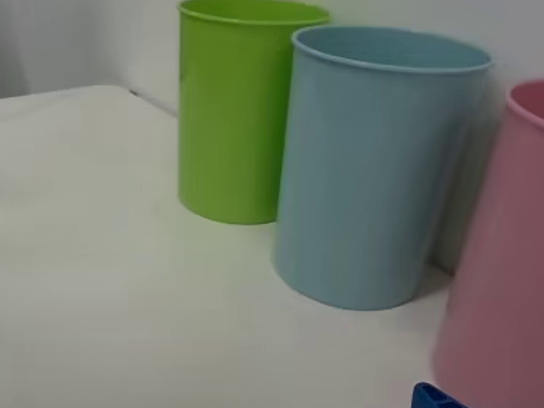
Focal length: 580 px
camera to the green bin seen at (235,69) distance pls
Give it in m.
~0.567 m
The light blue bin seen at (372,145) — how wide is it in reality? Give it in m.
~0.139 m
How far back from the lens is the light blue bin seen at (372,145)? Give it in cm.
~44.8 cm
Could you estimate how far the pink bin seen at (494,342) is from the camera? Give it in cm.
~38.7 cm
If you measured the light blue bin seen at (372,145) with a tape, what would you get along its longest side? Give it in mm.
~264 mm
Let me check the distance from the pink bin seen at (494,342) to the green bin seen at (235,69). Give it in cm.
~33.8 cm
